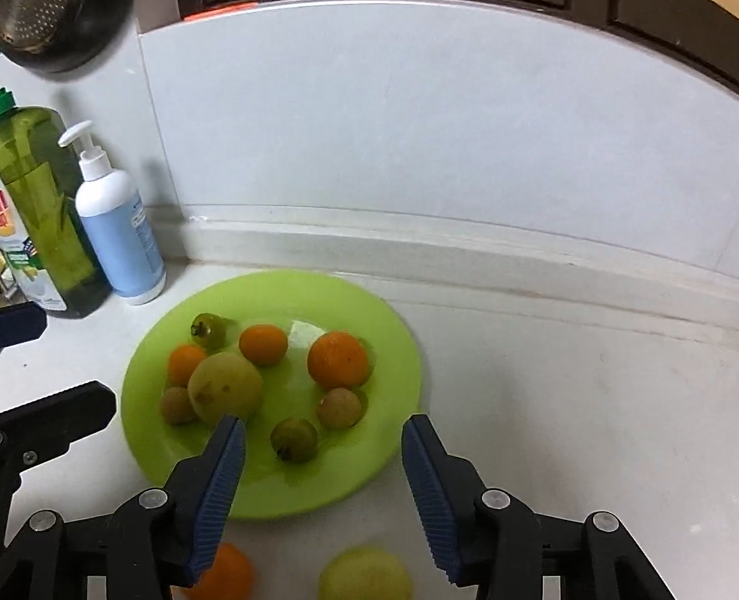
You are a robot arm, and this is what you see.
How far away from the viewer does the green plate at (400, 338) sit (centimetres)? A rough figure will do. 29cm
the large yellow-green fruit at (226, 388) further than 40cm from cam no
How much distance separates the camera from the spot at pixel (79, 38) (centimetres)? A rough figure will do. 22cm
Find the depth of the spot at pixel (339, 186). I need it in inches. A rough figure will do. 13in
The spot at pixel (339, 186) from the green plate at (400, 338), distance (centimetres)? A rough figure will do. 14cm
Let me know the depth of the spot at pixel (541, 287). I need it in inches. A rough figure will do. 14in
